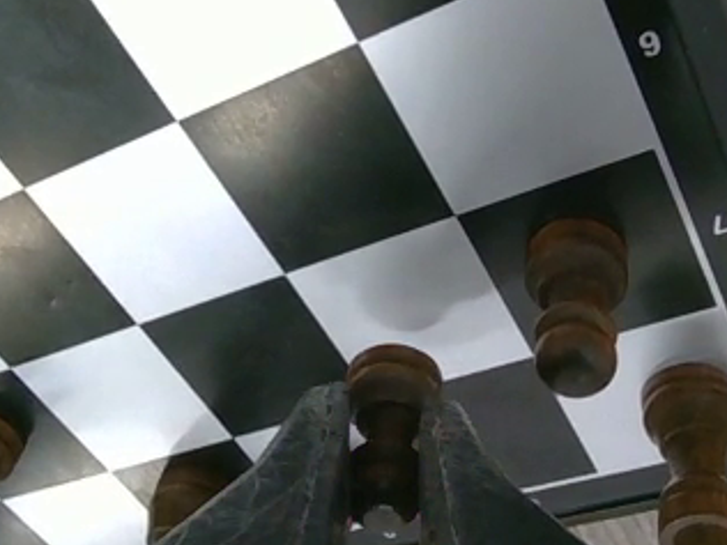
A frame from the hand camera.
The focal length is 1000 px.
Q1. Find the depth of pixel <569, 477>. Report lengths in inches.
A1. ~7.4 in.

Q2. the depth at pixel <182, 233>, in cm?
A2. ~16.6 cm.

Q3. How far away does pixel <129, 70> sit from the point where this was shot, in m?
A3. ~0.148 m.

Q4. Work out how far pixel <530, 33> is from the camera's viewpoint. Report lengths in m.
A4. ~0.135 m.

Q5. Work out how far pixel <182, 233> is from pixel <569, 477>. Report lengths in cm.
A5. ~8.6 cm.

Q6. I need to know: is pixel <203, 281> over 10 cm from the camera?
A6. Yep.

